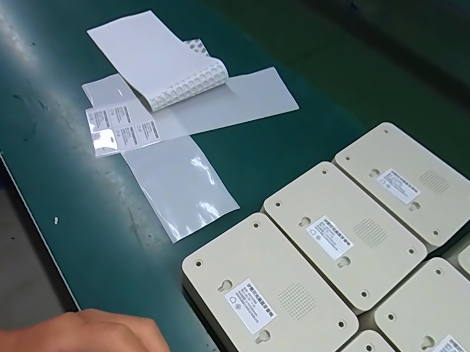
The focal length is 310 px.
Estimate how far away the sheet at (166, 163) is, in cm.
43.4
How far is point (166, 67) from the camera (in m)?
0.492
